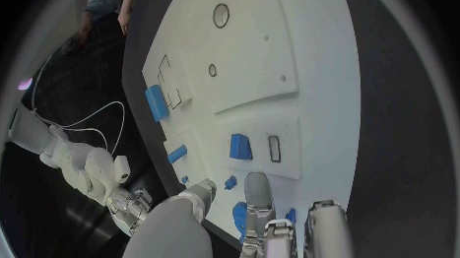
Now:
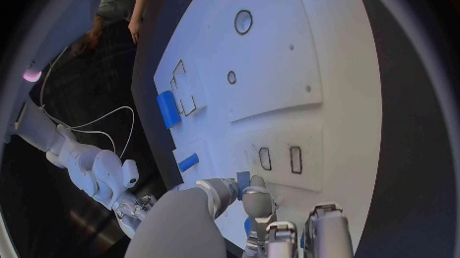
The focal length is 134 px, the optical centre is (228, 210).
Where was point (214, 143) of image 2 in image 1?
[200, 134]
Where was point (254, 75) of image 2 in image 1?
[233, 67]
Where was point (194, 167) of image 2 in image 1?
[183, 158]
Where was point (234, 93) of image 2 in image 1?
[216, 85]
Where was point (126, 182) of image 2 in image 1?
[118, 178]
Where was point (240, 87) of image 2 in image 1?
[221, 79]
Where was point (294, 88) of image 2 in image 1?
[270, 78]
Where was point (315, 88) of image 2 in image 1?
[290, 77]
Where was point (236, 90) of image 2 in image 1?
[218, 82]
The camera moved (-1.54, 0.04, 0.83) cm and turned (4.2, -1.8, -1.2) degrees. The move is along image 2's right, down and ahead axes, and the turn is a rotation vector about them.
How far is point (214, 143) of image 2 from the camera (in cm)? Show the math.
Match in image 1: (200, 134)
Lens distortion: too large to triangulate
Depth ~ 21.6 cm
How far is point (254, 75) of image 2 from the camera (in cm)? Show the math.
Match in image 1: (233, 67)
Lens distortion: too large to triangulate
Depth ~ 10.7 cm
